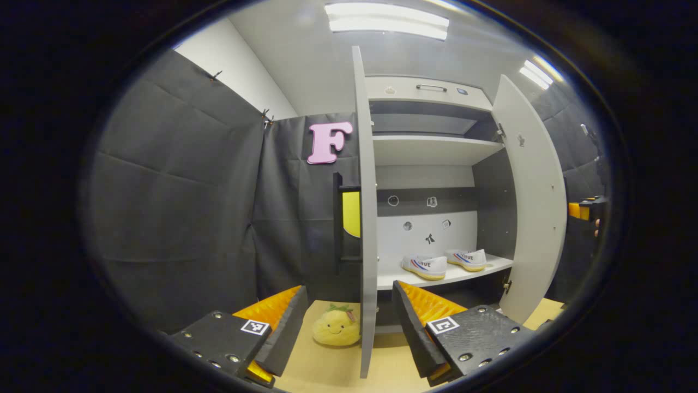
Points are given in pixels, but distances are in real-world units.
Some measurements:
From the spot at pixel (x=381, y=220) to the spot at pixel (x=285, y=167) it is 78.7 cm.
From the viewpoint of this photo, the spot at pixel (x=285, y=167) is 114.6 cm away.
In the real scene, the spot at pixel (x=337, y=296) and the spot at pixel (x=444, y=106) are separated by 130.6 cm, point to point.
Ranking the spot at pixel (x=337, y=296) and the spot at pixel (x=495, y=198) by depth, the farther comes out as the spot at pixel (x=337, y=296).
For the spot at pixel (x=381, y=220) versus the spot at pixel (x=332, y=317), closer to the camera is the spot at pixel (x=332, y=317).
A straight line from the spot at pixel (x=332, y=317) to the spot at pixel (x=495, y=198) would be 86.8 cm long.
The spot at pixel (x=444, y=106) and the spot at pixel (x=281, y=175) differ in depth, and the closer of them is the spot at pixel (x=444, y=106).
